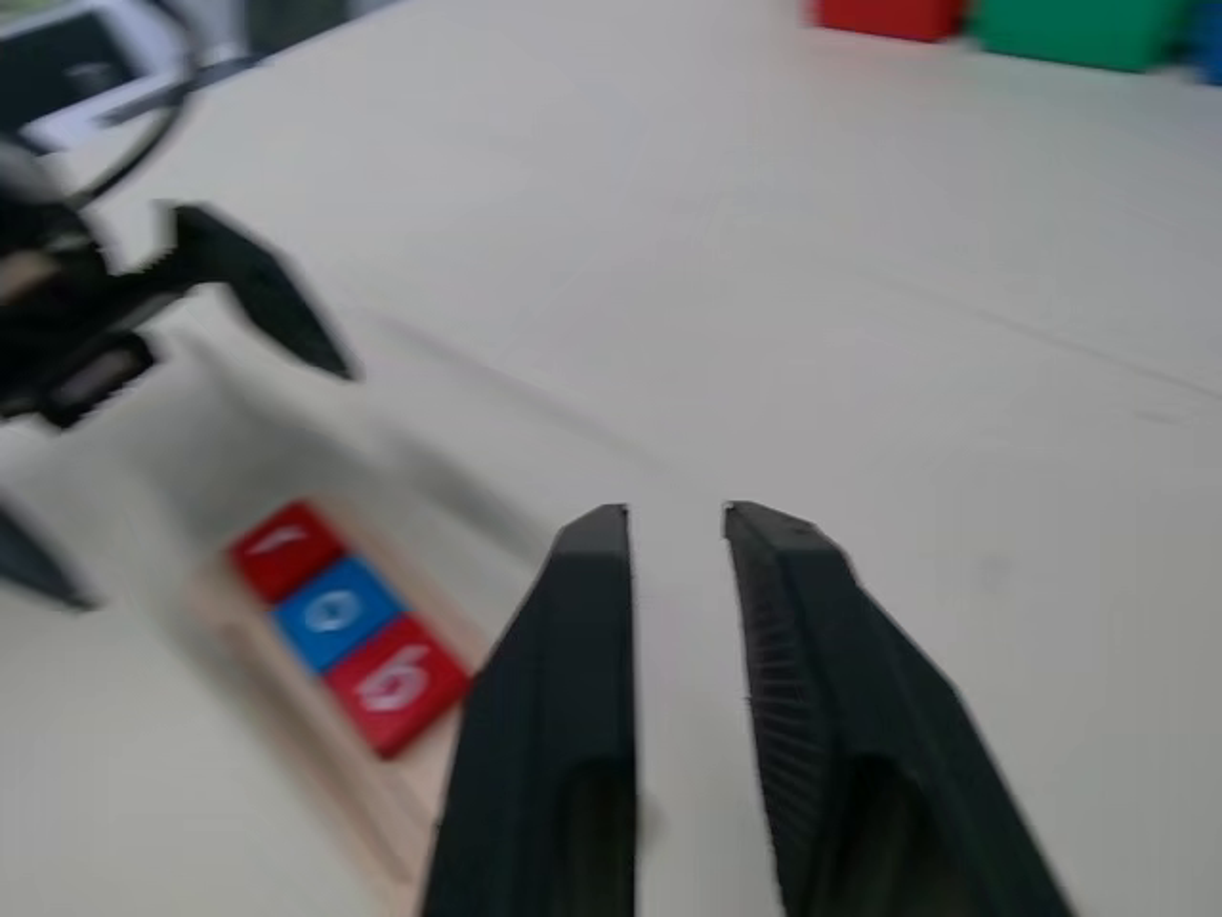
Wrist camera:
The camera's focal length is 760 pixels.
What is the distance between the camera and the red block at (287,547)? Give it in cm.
24.7 cm

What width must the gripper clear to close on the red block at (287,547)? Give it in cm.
3.0 cm

